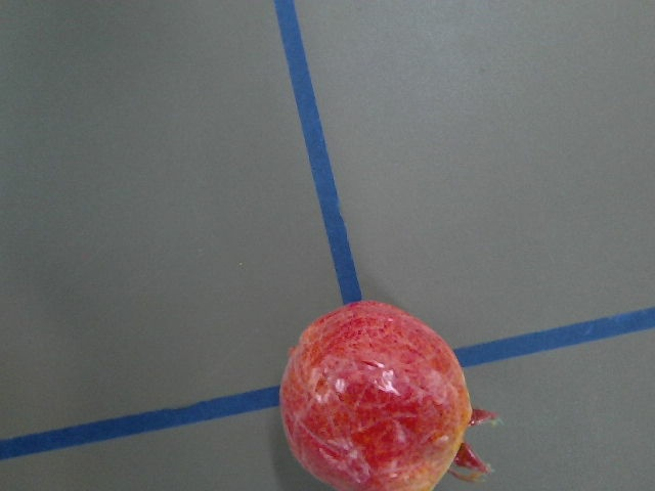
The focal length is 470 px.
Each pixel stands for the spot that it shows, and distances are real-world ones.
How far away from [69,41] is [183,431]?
21.2cm

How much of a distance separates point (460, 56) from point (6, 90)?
0.238 meters

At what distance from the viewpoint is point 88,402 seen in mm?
240

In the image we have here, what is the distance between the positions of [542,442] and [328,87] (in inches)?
8.16

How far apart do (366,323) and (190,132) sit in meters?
0.138

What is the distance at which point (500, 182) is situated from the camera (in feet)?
0.779

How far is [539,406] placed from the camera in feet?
0.761

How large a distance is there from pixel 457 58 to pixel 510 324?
13.7 centimetres

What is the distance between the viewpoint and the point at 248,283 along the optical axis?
0.240 metres

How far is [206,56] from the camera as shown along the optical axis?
24.6 centimetres

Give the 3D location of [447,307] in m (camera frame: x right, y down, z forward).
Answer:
(0.060, 0.032, 0.236)

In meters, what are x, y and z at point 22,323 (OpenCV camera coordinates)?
(-0.158, 0.041, 0.243)

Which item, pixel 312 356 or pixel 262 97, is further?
pixel 262 97

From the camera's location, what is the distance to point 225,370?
0.238 m

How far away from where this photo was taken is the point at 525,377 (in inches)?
9.16

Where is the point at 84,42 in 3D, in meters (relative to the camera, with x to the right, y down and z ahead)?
(-0.129, -0.107, 0.249)

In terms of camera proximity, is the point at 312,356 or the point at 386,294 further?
the point at 386,294

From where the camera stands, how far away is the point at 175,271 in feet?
0.792

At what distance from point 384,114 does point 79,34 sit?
167 mm

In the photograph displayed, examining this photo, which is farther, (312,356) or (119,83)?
(119,83)

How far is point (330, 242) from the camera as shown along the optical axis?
239mm
